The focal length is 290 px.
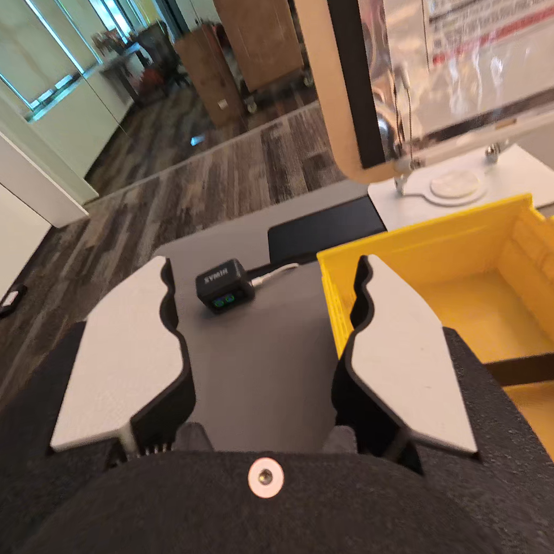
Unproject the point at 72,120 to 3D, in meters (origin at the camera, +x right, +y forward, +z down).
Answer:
(-2.632, 3.617, -2.021)

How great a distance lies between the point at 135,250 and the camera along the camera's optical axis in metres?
2.122

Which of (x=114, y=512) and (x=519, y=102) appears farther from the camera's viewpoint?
(x=519, y=102)

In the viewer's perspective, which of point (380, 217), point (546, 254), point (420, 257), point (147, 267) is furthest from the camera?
point (380, 217)

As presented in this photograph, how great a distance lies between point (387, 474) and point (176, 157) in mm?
3353

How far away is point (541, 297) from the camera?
29.5cm

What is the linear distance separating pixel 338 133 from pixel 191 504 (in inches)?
13.33

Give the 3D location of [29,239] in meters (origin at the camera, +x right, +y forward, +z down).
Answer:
(-2.311, 2.632, -0.358)

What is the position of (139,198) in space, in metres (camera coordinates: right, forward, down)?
(-1.297, 2.672, -0.745)

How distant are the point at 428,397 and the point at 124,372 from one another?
0.073m

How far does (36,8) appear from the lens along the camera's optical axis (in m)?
3.667

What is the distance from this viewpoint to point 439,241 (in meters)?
0.320

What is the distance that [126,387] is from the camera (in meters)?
0.067

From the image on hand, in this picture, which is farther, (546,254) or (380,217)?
(380,217)

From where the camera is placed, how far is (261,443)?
328mm

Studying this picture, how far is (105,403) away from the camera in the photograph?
6.4 centimetres

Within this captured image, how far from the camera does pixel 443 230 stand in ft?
1.015

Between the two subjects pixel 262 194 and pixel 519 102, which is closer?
pixel 519 102

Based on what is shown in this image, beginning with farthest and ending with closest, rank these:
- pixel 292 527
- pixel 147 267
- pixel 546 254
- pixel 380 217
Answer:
pixel 380 217, pixel 546 254, pixel 147 267, pixel 292 527

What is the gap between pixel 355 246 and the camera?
0.322 meters

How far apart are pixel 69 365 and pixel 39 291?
286.1 cm

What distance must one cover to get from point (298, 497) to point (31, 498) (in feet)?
0.149

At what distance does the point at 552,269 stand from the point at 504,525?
31.4 centimetres
